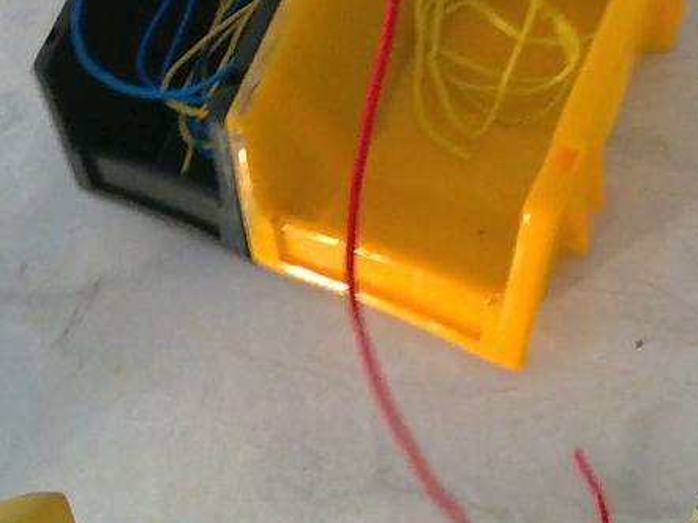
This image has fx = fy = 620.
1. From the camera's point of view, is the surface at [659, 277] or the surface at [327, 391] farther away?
The surface at [327, 391].
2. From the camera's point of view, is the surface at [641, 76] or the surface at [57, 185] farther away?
The surface at [57, 185].
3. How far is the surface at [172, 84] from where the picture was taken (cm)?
32.5 centimetres.
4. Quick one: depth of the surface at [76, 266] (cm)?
35.2 centimetres.
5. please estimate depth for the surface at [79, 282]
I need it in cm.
34.7 centimetres.
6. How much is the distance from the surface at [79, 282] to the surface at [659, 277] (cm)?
29.0 centimetres.
